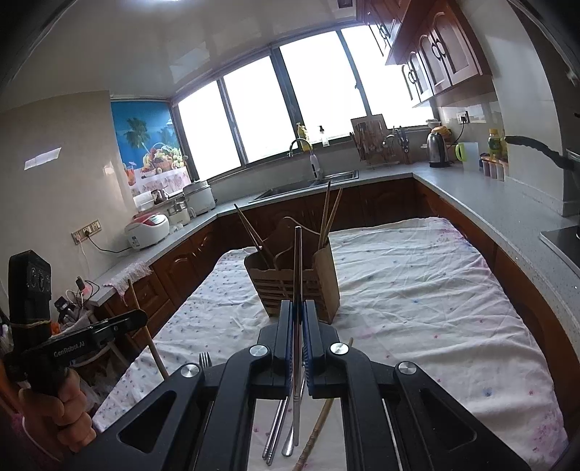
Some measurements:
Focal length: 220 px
Relative to the camera, the spot at pixel (x=136, y=133) sits at a depth of 152.8 cm.
Measured from the camera, the closer of the spot at pixel (x=240, y=274) and the spot at pixel (x=334, y=156) is the spot at pixel (x=240, y=274).
Given the spot at pixel (x=291, y=415) and the spot at pixel (x=449, y=162), the farther one from the lens is the spot at pixel (x=449, y=162).
Between the spot at pixel (x=334, y=166) and the spot at pixel (x=465, y=232), the one that comes first in depth is the spot at pixel (x=465, y=232).
The distance from the spot at pixel (x=240, y=274) to the spot at pixel (x=334, y=156) is 149.3 cm.
In the real scene, the spot at pixel (x=449, y=162) and the spot at pixel (x=291, y=415) are separated by 152.1 cm, point to point.
The distance from the spot at pixel (x=334, y=166) to the spot at pixel (x=136, y=133) is 191.0 cm.
